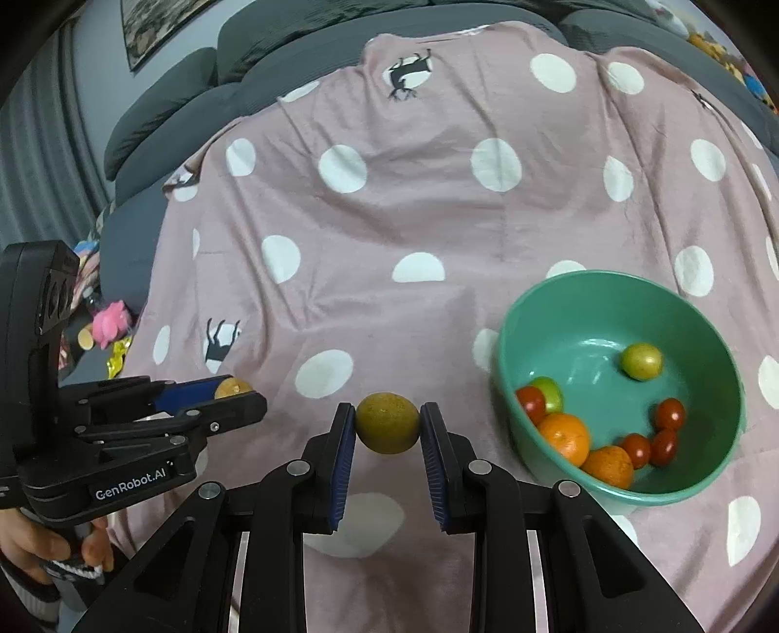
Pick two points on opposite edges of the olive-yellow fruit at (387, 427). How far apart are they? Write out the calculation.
Actual size ≈ 2.5 cm
Endpoints: (387, 392), (387, 455)
Size in the image = 455 − 392 = 63 px
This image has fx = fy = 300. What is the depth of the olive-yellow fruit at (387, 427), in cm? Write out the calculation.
Depth = focal length × actual size / size in the image = 300 × 2.5 / 63 = 11.9 cm
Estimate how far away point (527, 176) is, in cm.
32.1
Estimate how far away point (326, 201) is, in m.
0.386
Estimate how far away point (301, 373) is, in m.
0.333
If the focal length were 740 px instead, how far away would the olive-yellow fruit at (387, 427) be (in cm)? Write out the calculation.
Depth = focal length × actual size / size in the image = 740 × 2.5 / 63 = 29.4 cm
